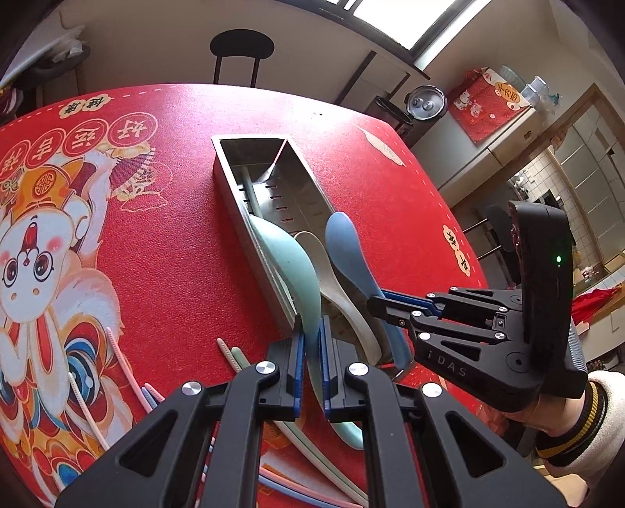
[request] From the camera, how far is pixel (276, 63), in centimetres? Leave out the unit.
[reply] 85.2
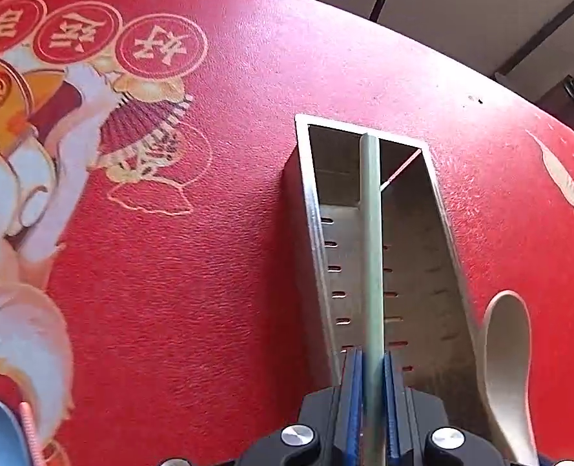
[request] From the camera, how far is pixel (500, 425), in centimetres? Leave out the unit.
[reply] 13.7
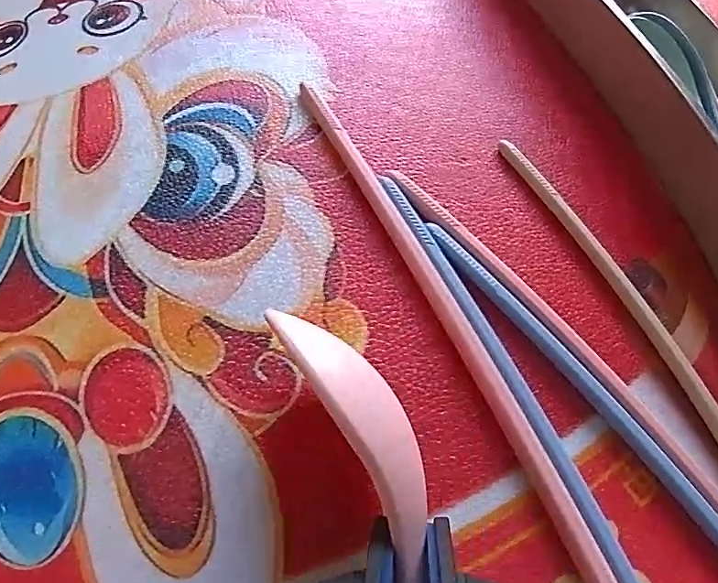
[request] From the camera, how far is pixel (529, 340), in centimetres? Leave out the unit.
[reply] 16.1
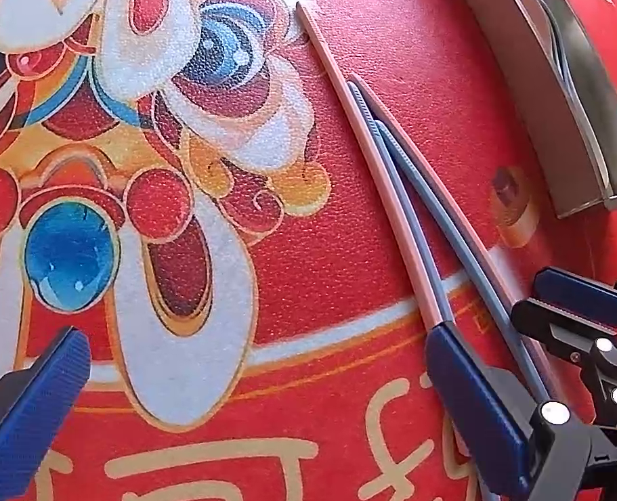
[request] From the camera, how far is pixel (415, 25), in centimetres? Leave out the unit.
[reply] 21.1
